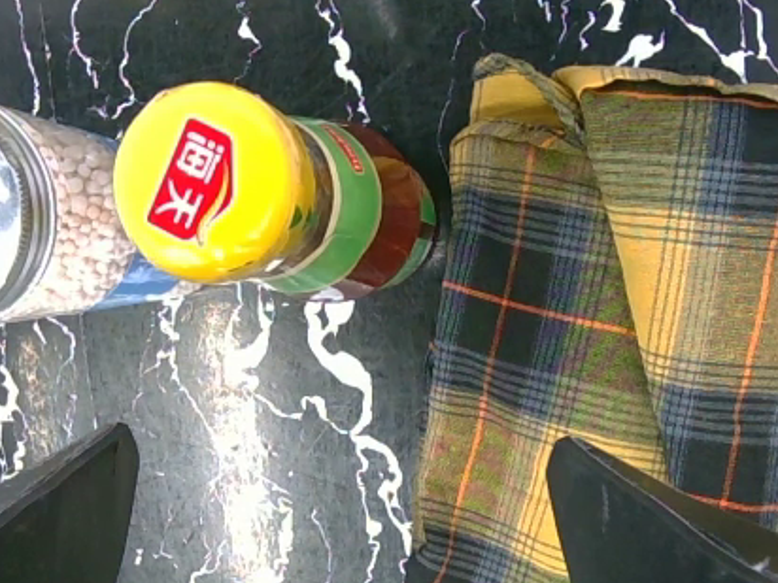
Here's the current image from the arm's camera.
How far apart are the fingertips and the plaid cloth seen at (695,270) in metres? 0.153
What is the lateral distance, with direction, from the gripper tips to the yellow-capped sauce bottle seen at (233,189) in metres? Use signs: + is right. -0.016
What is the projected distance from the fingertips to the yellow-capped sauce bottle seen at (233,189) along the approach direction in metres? 0.016
